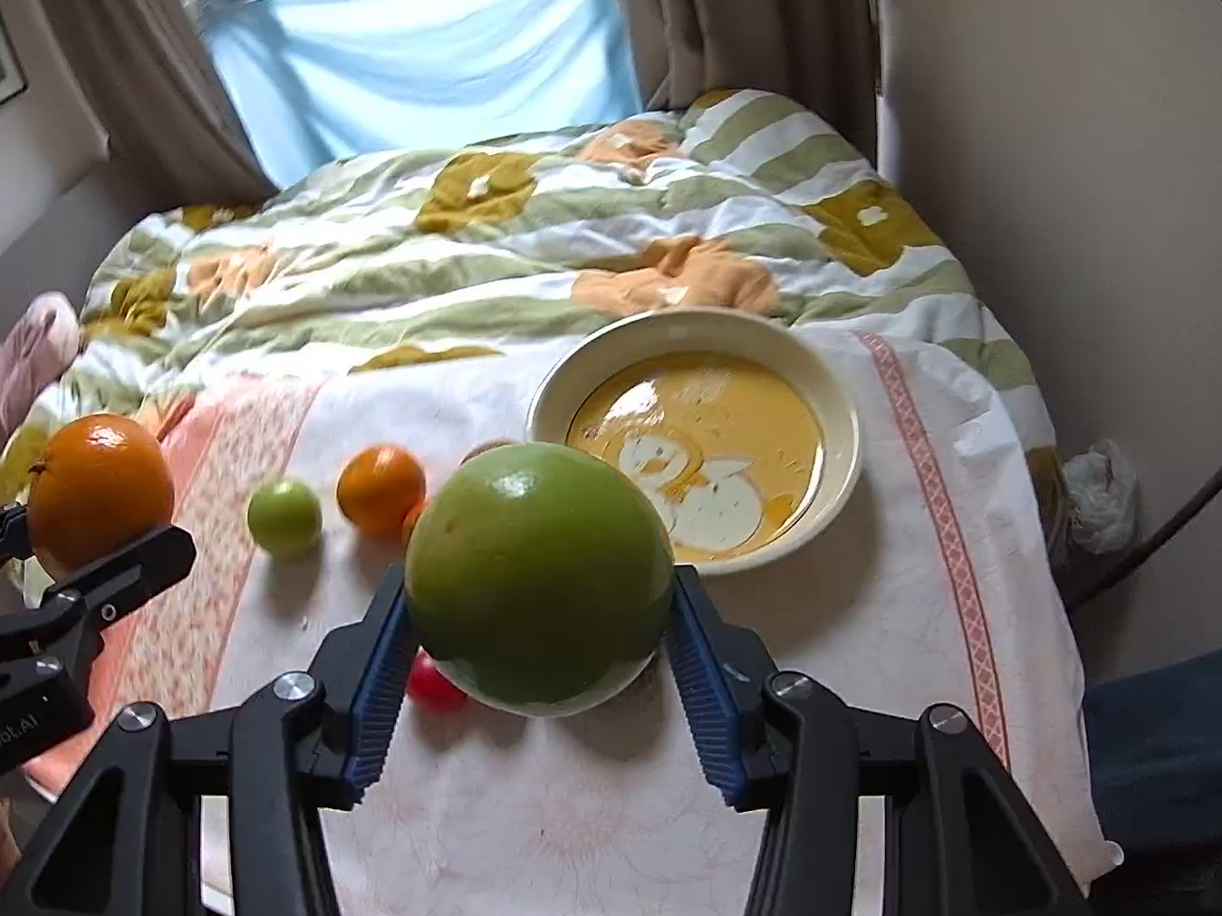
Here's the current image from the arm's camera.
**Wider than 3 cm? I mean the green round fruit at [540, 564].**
Yes

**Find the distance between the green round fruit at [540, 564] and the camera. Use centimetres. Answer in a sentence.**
The camera sees the green round fruit at [540, 564] at a depth of 8.9 cm.

